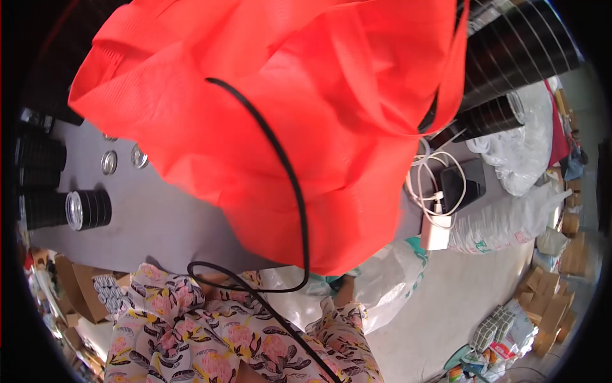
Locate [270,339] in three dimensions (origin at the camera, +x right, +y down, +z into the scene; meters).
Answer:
(-0.054, 0.195, 0.192)

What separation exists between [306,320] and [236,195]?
513 millimetres

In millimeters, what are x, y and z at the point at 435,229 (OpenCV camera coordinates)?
(190, 64, 254)

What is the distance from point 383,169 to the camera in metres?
0.166

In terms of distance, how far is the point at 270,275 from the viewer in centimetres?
48.8

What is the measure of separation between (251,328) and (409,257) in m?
0.468

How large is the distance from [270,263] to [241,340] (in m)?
0.120

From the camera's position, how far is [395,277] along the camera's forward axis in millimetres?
416

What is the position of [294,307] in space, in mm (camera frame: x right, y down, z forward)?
(-50, 341, 484)

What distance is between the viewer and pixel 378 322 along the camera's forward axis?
449 mm

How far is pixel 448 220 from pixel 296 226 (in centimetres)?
25.6

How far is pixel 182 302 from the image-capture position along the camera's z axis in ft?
0.667

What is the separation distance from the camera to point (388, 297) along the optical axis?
38.9 centimetres

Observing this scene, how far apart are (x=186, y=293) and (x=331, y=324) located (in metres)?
0.278

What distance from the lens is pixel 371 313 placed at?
416mm

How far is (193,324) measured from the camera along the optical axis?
0.174 meters

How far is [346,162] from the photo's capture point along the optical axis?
0.192 metres
